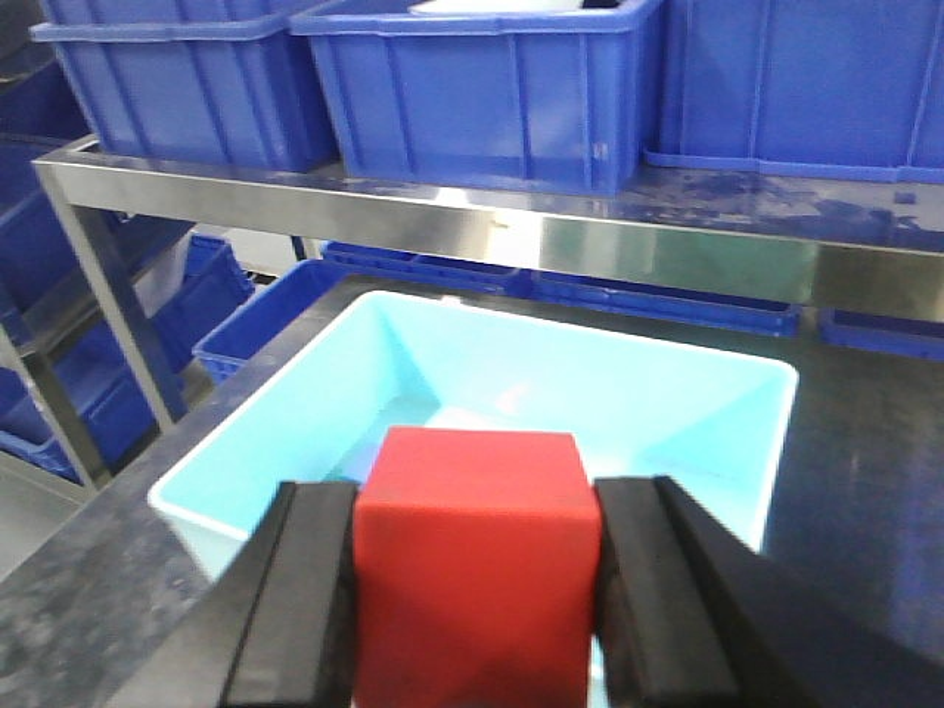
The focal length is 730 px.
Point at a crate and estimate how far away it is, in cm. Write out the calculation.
Location: (493, 102)
Edge pixels: (328, 97), (657, 97)
Span in pixels = 657 - 328 = 329 px
Real span ~ 33.2 cm
Distance from the camera = focal length * real span / span in pixels = 730 * 33.2 / 329 = 73.7 cm
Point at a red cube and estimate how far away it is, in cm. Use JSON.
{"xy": [477, 524], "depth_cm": 9.8}
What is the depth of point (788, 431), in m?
0.528
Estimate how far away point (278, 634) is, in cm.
7.8
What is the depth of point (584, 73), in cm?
63.5
